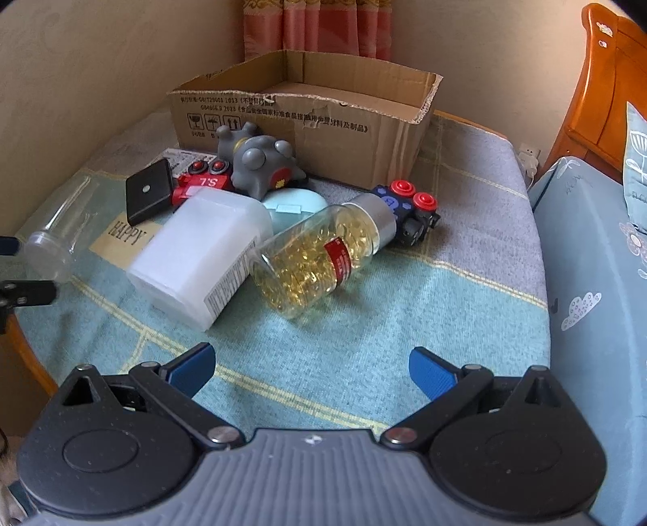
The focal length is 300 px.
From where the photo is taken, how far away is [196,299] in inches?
5.93

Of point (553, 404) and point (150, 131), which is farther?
point (150, 131)

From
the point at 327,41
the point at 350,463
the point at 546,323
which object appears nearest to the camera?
the point at 350,463

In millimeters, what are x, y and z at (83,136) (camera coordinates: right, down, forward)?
(-330, -204, 302)

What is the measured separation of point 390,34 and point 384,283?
3.197 feet

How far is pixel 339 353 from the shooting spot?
16.9cm

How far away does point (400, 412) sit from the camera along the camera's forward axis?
0.484ft

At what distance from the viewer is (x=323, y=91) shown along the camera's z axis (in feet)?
1.30

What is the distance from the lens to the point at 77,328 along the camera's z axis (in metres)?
0.17

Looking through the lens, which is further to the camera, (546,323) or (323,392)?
(546,323)

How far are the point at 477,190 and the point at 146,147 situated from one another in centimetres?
39.2

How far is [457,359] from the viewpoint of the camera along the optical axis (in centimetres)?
16.6

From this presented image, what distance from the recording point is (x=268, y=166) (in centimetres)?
21.1

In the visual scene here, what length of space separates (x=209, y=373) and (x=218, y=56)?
63.8 centimetres

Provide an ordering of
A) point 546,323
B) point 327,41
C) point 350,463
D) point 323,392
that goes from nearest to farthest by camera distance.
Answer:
point 350,463 → point 323,392 → point 546,323 → point 327,41

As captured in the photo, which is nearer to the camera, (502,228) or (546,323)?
(546,323)

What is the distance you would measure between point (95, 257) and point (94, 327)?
74 millimetres

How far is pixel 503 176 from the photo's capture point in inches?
11.69

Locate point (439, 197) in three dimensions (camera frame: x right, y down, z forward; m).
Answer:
(0.120, -0.076, 0.259)

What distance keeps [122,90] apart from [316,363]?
1.567ft

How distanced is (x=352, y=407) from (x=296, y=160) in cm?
20.7

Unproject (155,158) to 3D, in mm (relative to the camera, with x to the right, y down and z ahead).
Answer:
(-183, -140, 297)

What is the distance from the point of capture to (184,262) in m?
0.16
